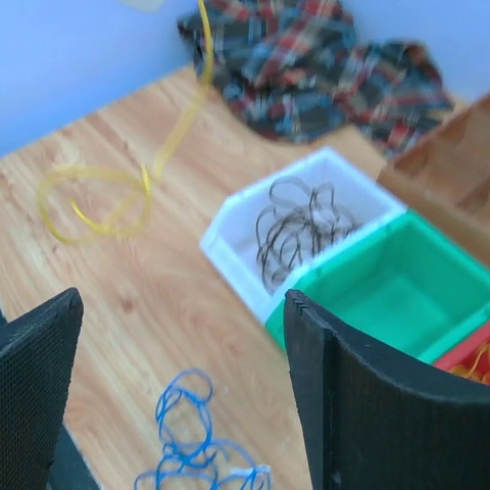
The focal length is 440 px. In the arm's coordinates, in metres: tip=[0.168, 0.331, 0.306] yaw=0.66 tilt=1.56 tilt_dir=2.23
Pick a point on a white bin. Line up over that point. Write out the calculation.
White bin: at (228, 244)
Where the gripper would land: (213, 484)
Gap right in the image ~ 0.020 m
Gap up in the image ~ 0.244 m
Image right, in the arm's axes = (cos(yaw), sin(yaw)) = (cos(0.66), sin(0.66)) = (0.790, 0.613)
Image up, in the arm's axes = (-sin(yaw), cos(yaw)) = (-0.613, 0.790)
Move = gap right * image right + gap up * image up = 0.020 * (0.790, 0.613) + 0.244 * (-0.613, 0.790) = (-0.134, 0.205) m
Target = tip + move = (0.168, 0.331) + (-0.134, 0.205) = (0.034, 0.536) m
Length of the move = sqrt((-0.134)**2 + 0.205**2) = 0.245 m
Lined up before the move (within 0.02 m)? 0.245 >= 0.02, so no
